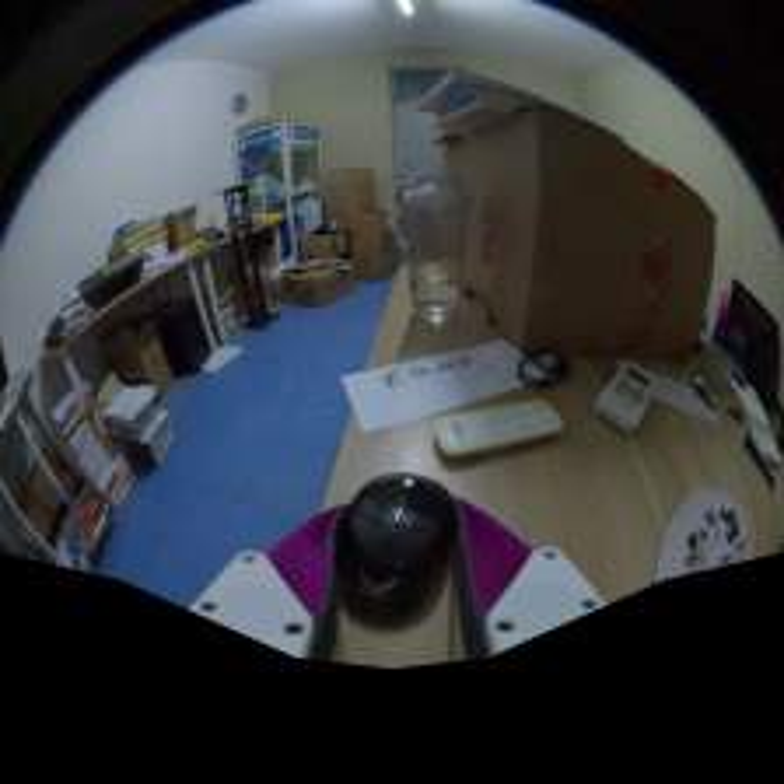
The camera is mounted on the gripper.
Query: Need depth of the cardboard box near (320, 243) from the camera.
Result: 2688 mm
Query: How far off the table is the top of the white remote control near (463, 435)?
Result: 15 mm
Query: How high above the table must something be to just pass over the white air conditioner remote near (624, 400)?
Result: 19 mm
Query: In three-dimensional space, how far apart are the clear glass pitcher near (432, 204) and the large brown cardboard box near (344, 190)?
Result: 2871 mm
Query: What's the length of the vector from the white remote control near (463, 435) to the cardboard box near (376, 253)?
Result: 2945 mm
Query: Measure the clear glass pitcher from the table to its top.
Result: 205 mm
